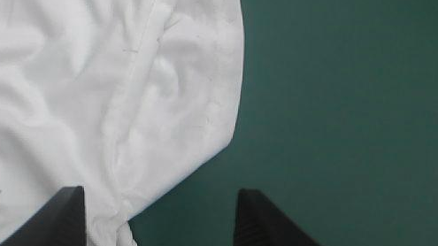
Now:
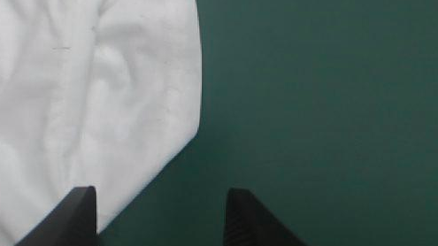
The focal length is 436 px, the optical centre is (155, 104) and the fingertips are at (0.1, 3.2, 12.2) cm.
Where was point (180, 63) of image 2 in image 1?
[224, 82]
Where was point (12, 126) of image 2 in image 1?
[77, 111]
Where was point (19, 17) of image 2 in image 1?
[96, 21]
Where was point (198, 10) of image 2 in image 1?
[245, 40]
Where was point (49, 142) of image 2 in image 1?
[107, 129]
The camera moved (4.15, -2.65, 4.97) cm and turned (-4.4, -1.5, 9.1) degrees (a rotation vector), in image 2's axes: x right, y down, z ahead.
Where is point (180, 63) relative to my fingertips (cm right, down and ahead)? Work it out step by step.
In image 1: (224, 82)
Lens distortion: small
Without the rotation = (224, 82) rotated by (4.4, 1.5, -9.1) degrees = (229, 36)
Shift in x = 229 - 180 = 49 px
Pixels from centre = 229 - 155 = 74 px
Depth = (focal length * move right - pixels from centre * move ahead) / shift = (436 * 4.15 - 74 * 4.97) / 49 = (1809.4 - 367.78) / 49 = 1441.62 / 49 = 29.4 cm
Right of the camera = (x - centre x) * depth / focal length = (180 - 155) * 29.4 / 436 = 1.7 cm
Down from the camera = (y - centre y) * depth / focal length = (63 - 104) * 29.4 / 436 = -2.8 cm
From the fingertips = (right, down, depth) - fingertips = (1.7, -2.8, 29.4) - (0.1, 3.2, 12.2) = (1.6, -6.0, 17.2) cm
Is that point where the fingertips would close? no
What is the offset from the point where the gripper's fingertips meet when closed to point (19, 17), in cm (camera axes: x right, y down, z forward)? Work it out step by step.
In image 1: (96, 21)
Lens distortion: small
Without the rotation = (96, 21) rotated by (4.4, 1.5, -9.1) degrees = (91, -4)
Shift in x = 91 - 19 = 72 px
Pixels from centre = 91 - 155 = -64 px
Depth = (focal length * move right - pixels from centre * move ahead) / shift = (436 * 4.15 - (-64) * 4.97) / 72 = (1809.4 - (-318.08)) / 72 = 2127.48 / 72 = 29.5 cm
Right of the camera = (x - centre x) * depth / focal length = (19 - 155) * 29.5 / 436 = -9.2 cm
Down from the camera = (y - centre y) * depth / focal length = (17 - 104) * 29.5 / 436 = -5.9 cm
From the fingertips = (right, down, depth) - fingertips = (-9.2, -5.9, 29.5) - (0.1, 3.2, 12.2) = (-9.3, -9.1, 17.3) cm
Is that point where the fingertips would close? no
